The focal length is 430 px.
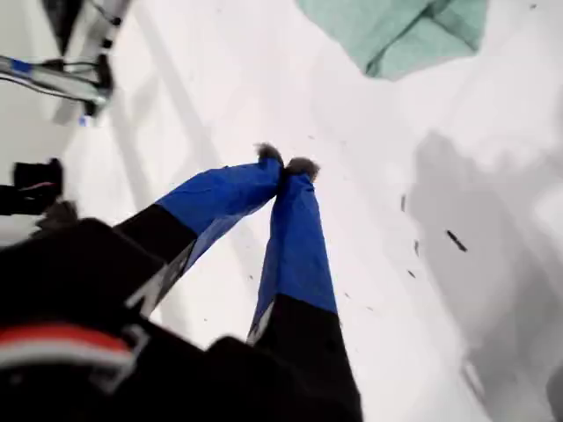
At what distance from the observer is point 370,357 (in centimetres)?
30.1
